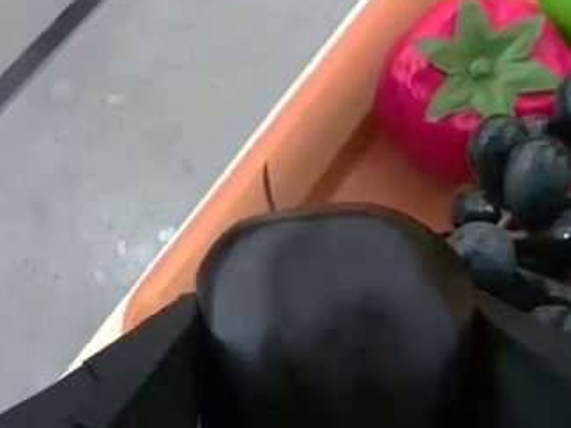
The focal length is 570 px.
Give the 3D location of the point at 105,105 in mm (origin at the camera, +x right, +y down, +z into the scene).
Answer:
(-436, -264, 1385)

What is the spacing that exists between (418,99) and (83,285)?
1.130 m

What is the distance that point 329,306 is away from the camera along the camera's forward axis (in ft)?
0.279

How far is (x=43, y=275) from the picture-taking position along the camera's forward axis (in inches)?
48.16

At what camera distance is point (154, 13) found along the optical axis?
148.3cm

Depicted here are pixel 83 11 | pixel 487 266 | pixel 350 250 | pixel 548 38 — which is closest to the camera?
pixel 350 250

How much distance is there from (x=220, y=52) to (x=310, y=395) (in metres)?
1.386

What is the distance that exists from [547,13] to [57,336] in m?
1.155

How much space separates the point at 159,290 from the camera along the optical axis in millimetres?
163

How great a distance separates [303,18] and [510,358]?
139.7 centimetres

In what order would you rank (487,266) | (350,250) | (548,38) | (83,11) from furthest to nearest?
1. (83,11)
2. (548,38)
3. (487,266)
4. (350,250)

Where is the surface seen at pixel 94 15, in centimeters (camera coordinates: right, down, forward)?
(-50.6, -52.8, 151.4)

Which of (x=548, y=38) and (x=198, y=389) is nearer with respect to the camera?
(x=198, y=389)

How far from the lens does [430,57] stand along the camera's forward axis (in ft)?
0.600

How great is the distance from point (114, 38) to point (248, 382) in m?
1.531

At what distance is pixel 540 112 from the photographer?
0.170 metres

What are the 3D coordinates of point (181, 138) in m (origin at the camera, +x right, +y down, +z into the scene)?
(-0.238, -0.172, 1.309)

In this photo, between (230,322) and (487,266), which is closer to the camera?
(230,322)

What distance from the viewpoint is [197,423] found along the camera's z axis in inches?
3.63

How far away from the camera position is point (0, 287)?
122.9cm

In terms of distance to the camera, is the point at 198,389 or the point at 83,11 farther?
the point at 83,11

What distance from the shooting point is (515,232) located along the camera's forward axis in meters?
0.139
